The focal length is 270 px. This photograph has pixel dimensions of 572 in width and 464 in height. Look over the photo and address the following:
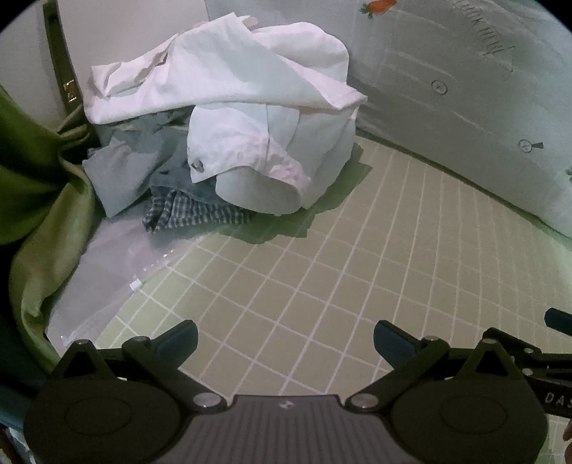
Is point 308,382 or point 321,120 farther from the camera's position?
point 321,120

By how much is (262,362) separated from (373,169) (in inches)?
13.91

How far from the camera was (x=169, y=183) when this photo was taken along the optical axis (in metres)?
0.33

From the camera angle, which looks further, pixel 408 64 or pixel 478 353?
pixel 408 64

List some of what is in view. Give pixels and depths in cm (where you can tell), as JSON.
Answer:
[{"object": "green gridded mat", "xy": [322, 278], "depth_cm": 28.7}, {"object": "pale fabric wall", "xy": [465, 107], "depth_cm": 34.0}, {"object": "crumpled white shirt", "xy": [243, 107], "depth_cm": 28.0}, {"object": "grey-blue garment", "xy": [122, 171], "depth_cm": 34.5}, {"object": "blue checked cloth", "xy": [193, 214], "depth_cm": 33.2}, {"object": "clear plastic sheet", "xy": [107, 271]}]

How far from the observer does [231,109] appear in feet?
0.92

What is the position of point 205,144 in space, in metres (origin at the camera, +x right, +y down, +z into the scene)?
(-0.096, -0.124, 0.286)

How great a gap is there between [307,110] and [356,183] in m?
0.15

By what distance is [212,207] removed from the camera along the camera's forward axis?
13.16 inches

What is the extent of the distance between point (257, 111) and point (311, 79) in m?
0.10

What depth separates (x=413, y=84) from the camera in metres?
0.38

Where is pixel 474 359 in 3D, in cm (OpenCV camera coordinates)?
(6.1, 3.6, 6.5)

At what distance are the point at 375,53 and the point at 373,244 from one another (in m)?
0.38

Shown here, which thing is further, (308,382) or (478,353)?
(308,382)

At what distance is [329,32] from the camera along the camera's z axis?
15.09 inches

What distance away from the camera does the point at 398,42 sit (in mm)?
331

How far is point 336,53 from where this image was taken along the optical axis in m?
0.38

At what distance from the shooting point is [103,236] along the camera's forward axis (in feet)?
1.14
